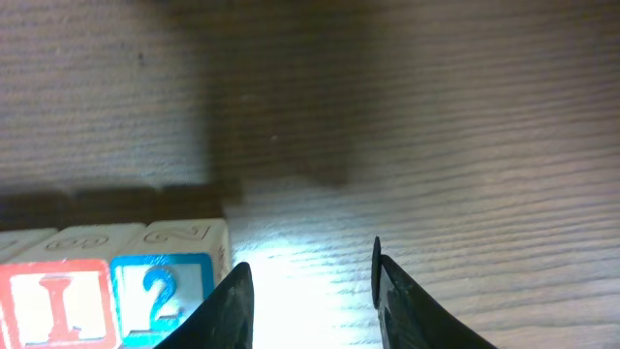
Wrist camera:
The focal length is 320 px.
the camera and point (x=293, y=295) more than 60 mm apart?
A) No
B) Yes
B)
Looking at this photo, what's the depth of point (x=135, y=49)?
A) 368 mm
B) 681 mm
C) 108 mm
D) 199 mm
C)
What is the depth value of point (x=149, y=125)?
A) 76 mm
B) 113 mm
C) 51 mm
D) 34 mm
B)
Point (x=483, y=241) is less than 60 mm from camera, true?
A) No
B) Yes
A)
